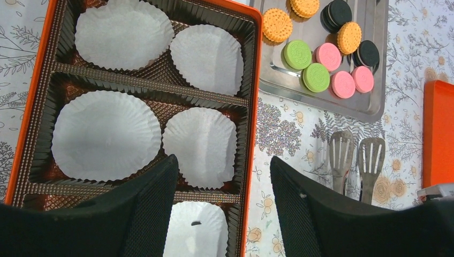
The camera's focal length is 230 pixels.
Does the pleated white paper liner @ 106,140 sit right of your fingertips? Nope
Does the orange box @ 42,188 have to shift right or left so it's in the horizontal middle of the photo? right
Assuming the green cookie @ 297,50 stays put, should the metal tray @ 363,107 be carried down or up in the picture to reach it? up
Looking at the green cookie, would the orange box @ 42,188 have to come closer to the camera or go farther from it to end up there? farther
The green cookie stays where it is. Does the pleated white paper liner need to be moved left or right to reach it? right
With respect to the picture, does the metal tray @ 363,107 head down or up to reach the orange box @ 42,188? down
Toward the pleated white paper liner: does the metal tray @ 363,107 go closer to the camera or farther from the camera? closer
